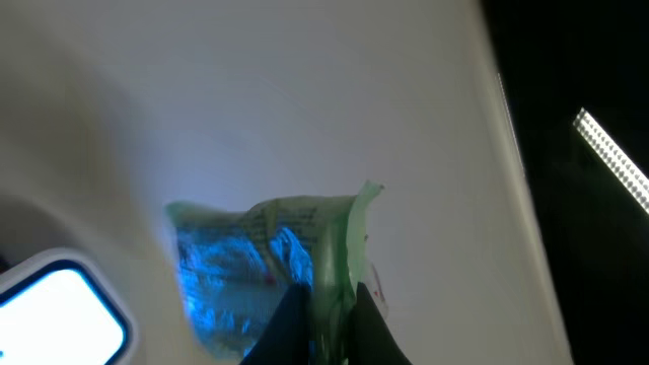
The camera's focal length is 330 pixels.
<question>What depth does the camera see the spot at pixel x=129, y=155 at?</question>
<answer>228 mm</answer>
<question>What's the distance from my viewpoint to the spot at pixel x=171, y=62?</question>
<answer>212 mm</answer>
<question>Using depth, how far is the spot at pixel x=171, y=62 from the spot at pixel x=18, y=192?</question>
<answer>149 mm</answer>
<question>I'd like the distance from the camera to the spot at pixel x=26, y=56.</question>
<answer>210 mm</answer>
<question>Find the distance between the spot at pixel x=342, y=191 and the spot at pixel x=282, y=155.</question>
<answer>48 mm</answer>
